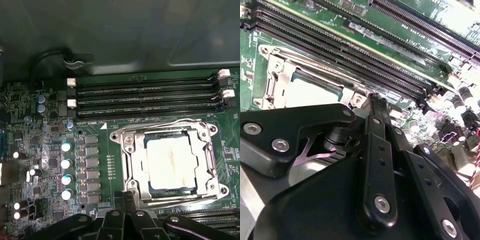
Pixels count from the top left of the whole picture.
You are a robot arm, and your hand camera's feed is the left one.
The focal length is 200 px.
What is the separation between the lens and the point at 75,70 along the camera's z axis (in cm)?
19.0

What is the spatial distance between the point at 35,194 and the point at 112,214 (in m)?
0.10

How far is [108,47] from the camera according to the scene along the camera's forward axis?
16.3 centimetres

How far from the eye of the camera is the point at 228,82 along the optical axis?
20.4 cm

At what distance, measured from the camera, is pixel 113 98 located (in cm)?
19.3

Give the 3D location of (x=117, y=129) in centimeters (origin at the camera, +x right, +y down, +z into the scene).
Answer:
(-0.2, 0.9, 18.8)

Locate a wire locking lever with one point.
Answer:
(162,125)

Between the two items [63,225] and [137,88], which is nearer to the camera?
[63,225]

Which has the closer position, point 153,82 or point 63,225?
point 63,225

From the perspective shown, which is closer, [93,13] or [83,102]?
[93,13]

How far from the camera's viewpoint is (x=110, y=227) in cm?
9.1

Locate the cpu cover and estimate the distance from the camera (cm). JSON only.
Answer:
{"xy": [206, 150], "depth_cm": 18.1}

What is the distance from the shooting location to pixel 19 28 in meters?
0.13

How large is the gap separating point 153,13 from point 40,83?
125mm

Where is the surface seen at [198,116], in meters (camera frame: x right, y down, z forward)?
(0.076, -0.004, 0.194)

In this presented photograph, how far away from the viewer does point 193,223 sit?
10.0cm

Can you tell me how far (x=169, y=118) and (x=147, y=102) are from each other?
0.03m

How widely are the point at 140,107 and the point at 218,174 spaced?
9.4 cm

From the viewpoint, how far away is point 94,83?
194 millimetres
